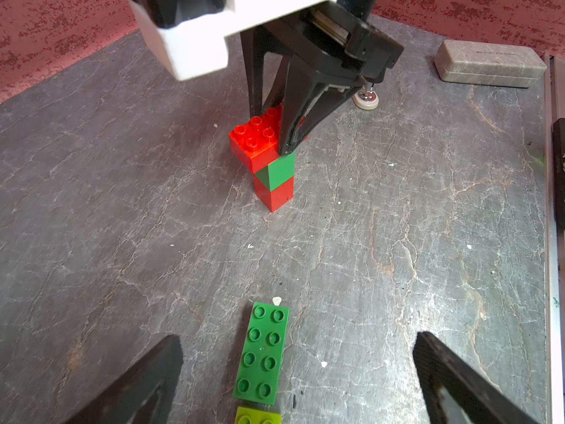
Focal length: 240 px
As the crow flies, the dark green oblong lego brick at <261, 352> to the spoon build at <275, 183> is 13.9cm.
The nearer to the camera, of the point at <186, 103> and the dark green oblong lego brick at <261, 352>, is the dark green oblong lego brick at <261, 352>.
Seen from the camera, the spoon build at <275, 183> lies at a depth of 23.6cm.
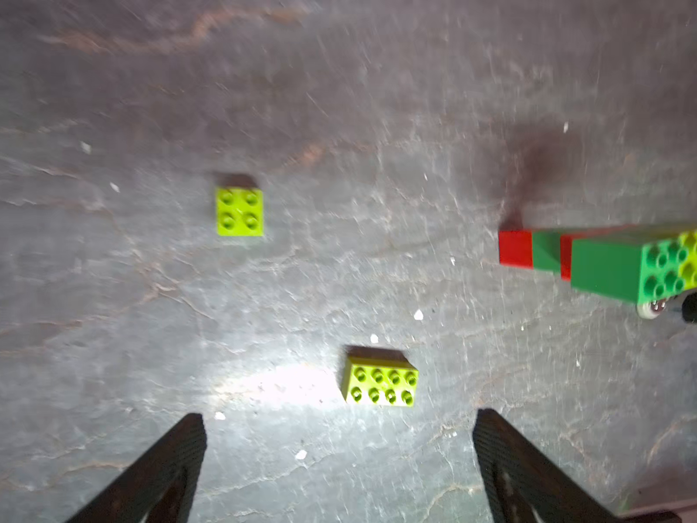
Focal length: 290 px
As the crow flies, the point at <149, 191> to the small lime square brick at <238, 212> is 6.8cm.
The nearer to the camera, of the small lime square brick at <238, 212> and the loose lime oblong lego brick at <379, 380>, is the small lime square brick.
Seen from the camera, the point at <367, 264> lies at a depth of 26.4cm.
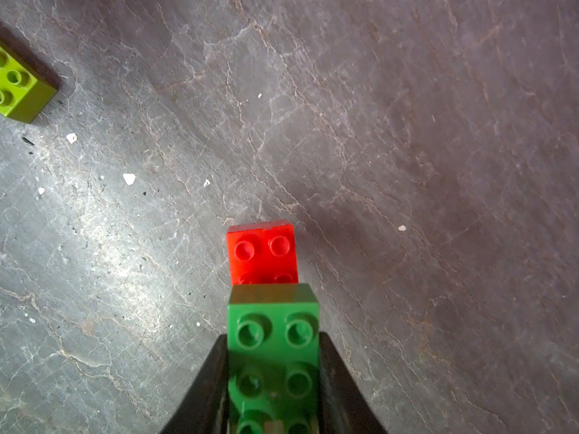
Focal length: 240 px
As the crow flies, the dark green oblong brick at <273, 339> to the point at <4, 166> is 23.1cm.
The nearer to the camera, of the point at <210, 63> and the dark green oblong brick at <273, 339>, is the dark green oblong brick at <273, 339>.
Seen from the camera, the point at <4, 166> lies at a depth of 16.1cm.
